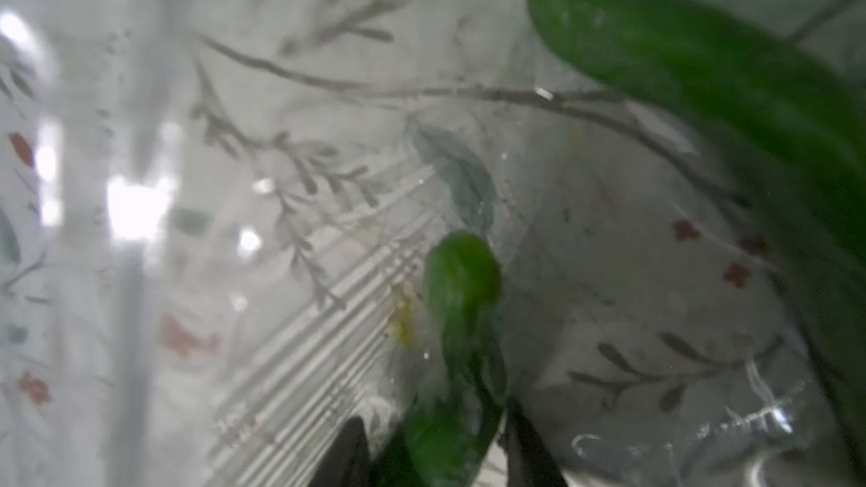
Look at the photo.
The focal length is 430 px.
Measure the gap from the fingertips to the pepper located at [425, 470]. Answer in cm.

0.8

